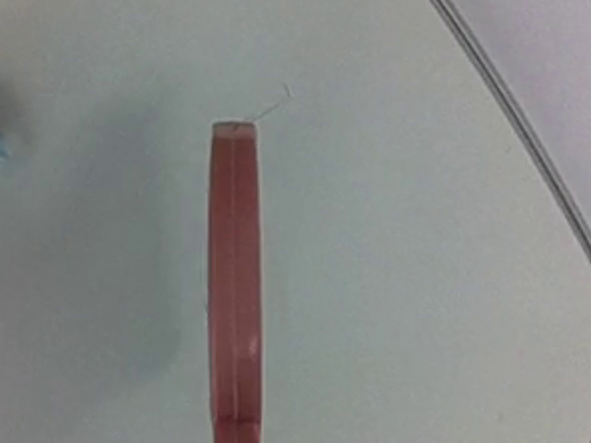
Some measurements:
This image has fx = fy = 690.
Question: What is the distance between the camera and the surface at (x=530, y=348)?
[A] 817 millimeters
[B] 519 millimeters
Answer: B

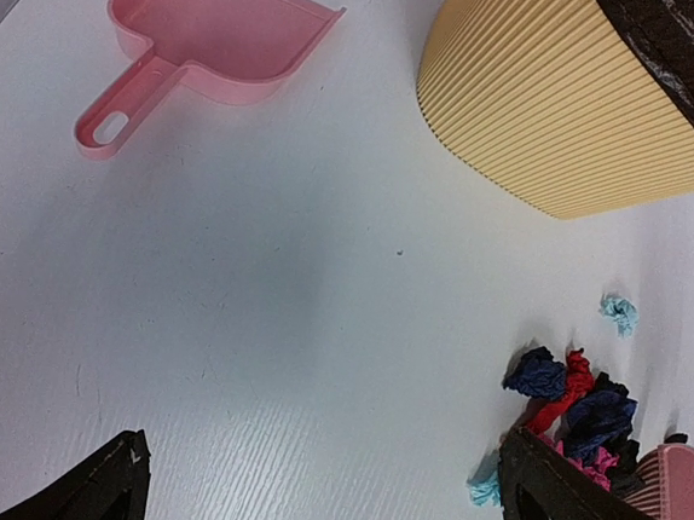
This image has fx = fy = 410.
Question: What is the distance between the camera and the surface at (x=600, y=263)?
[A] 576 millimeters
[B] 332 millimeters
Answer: B

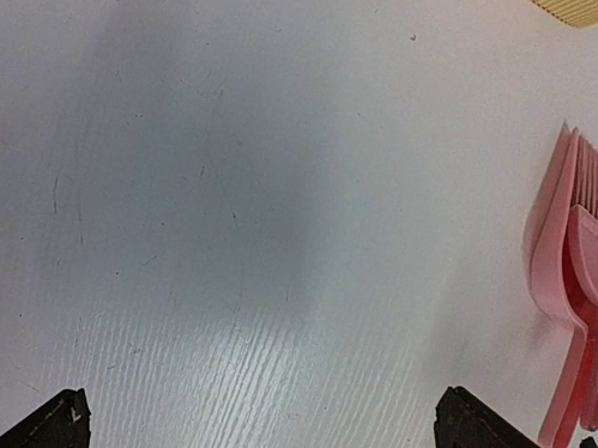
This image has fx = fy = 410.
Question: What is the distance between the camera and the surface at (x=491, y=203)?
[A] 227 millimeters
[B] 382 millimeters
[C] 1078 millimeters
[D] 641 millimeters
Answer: A

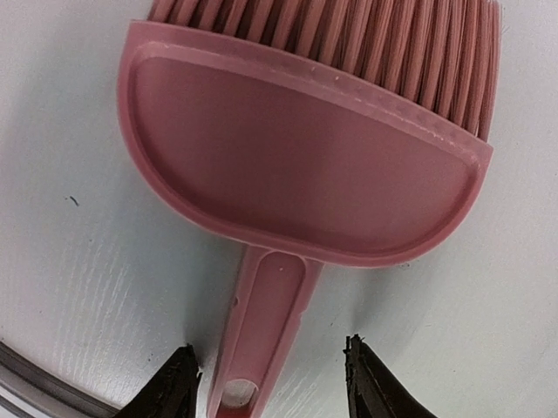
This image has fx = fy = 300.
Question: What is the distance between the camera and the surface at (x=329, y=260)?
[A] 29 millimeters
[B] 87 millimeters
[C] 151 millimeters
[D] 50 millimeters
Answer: B

